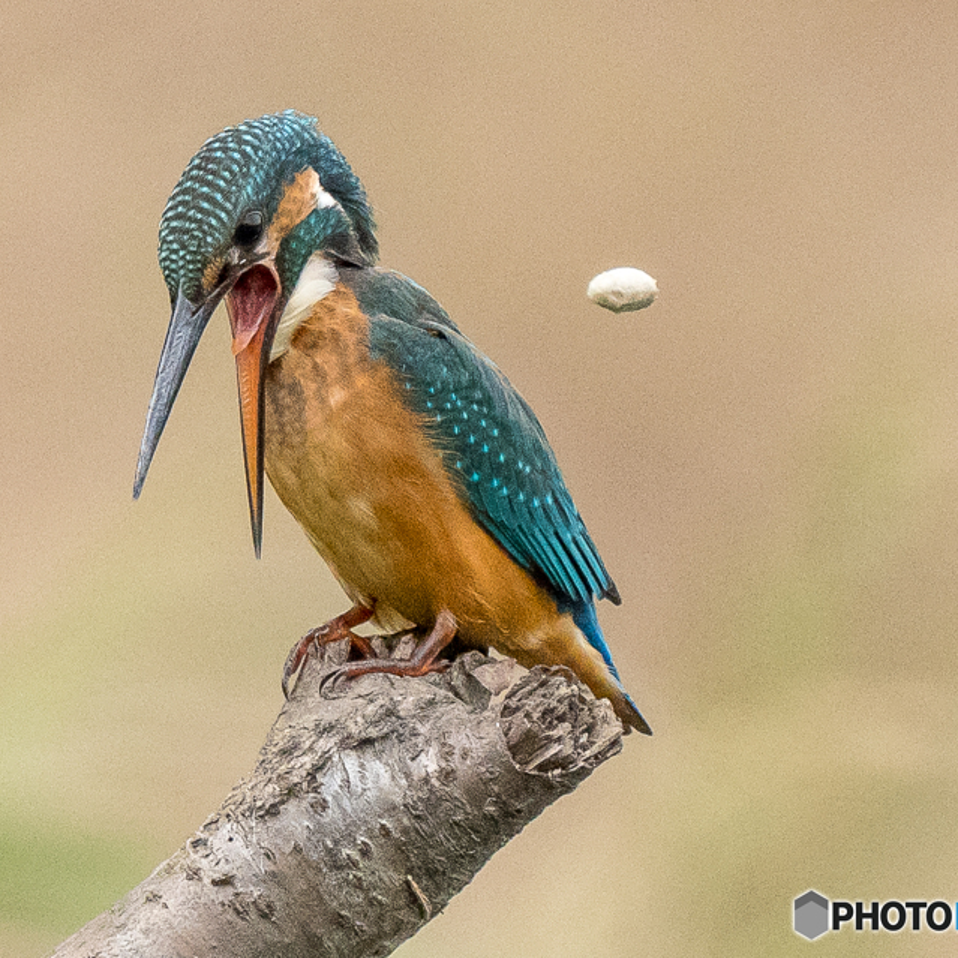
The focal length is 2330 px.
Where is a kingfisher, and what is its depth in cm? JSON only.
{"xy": [372, 419], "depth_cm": 37.4}
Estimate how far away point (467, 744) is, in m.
0.324
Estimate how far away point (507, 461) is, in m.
0.381
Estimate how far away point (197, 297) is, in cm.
35.3
